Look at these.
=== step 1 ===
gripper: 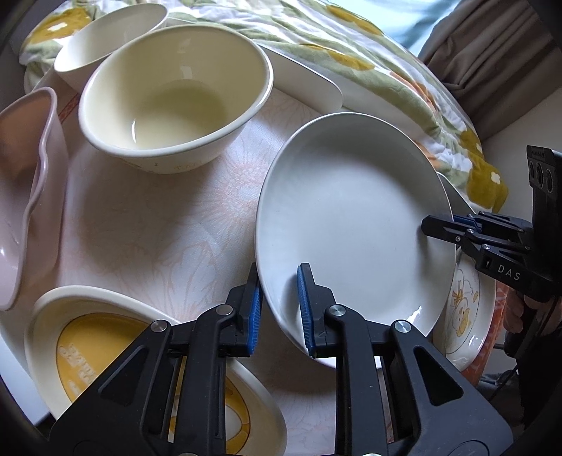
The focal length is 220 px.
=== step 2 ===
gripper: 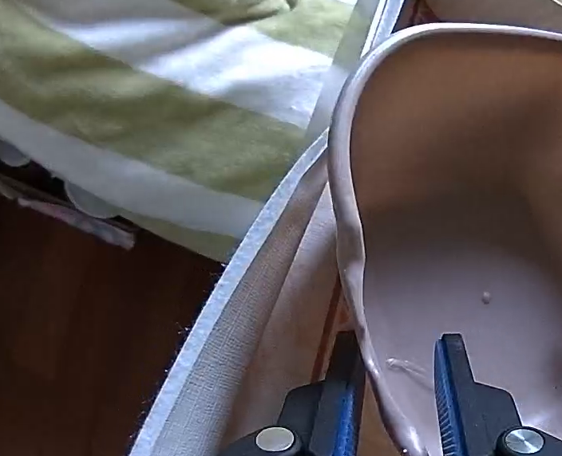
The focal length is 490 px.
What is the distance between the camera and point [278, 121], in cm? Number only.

42.0

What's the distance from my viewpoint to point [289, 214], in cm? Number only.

12.7

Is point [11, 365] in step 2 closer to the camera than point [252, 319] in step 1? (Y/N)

N

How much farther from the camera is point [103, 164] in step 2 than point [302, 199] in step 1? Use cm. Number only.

27.8

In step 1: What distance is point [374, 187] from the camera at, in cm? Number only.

16.4

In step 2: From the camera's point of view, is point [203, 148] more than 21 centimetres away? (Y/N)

Y

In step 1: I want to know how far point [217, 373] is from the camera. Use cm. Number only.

5.1

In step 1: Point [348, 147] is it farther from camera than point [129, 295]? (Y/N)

Y

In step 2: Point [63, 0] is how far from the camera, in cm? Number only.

34.8

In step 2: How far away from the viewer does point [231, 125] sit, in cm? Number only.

41.8

